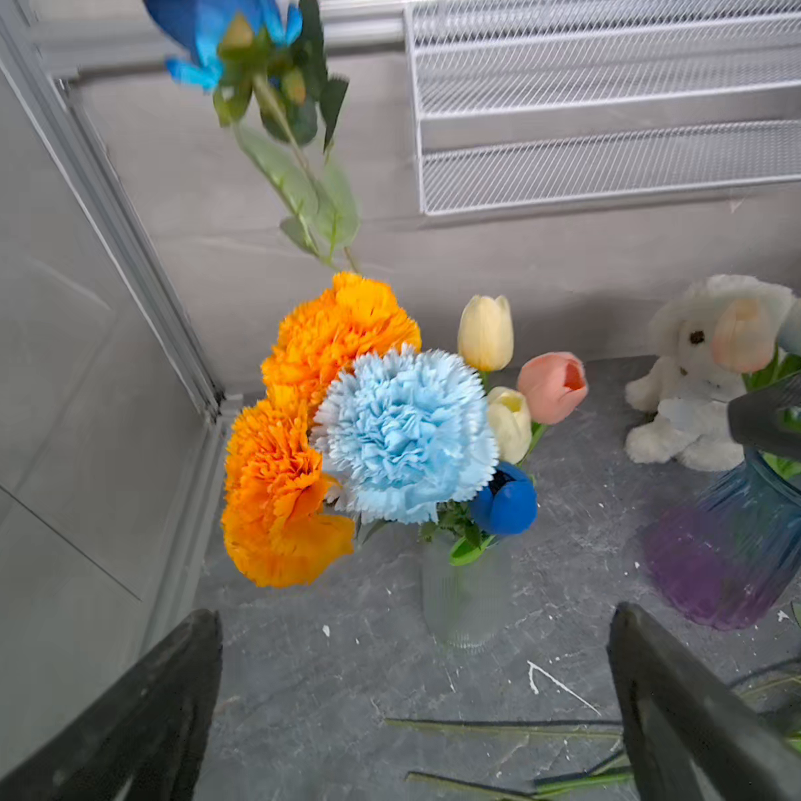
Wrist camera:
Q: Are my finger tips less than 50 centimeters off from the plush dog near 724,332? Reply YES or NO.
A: YES
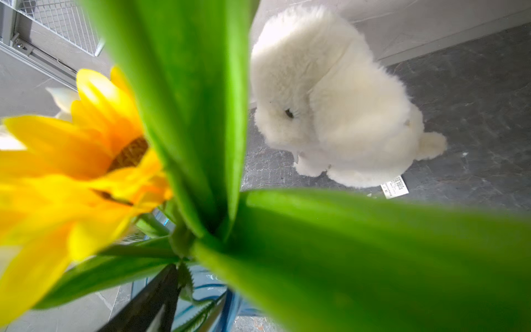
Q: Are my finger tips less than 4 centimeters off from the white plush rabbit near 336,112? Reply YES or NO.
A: NO
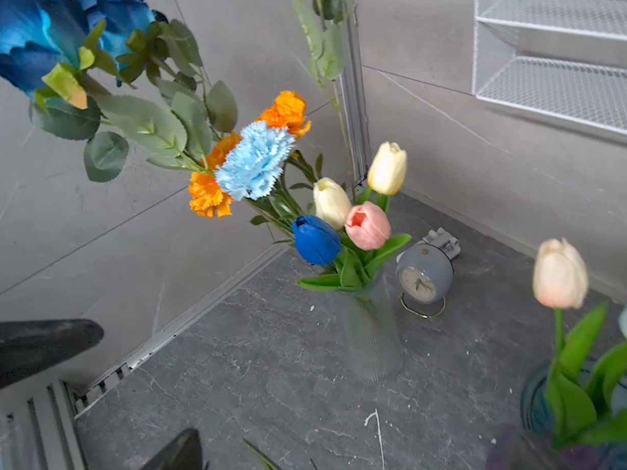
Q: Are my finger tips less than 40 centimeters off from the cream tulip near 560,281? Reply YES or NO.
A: YES
